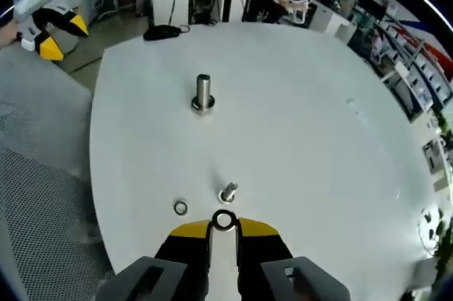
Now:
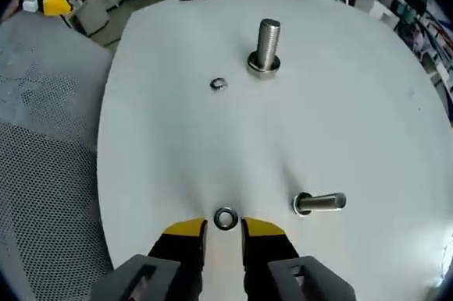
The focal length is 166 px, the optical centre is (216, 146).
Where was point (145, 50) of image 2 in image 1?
[119, 91]
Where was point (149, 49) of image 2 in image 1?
[122, 91]
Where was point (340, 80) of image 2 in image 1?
[266, 105]
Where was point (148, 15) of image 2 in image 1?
[119, 55]
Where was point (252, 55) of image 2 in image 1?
[194, 99]
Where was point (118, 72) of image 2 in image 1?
[99, 109]
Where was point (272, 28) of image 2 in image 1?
[204, 82]
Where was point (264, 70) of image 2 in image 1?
[203, 109]
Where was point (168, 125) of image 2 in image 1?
[140, 151]
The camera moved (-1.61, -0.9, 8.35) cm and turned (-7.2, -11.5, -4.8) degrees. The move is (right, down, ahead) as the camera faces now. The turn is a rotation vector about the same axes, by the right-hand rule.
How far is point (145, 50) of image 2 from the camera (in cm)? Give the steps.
In image 1: (119, 91)
Lens distortion: too large to triangulate
Depth ≈ 21.0 cm
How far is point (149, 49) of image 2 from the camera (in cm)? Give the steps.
In image 1: (122, 91)
Lens distortion: too large to triangulate
Depth ≈ 20.9 cm
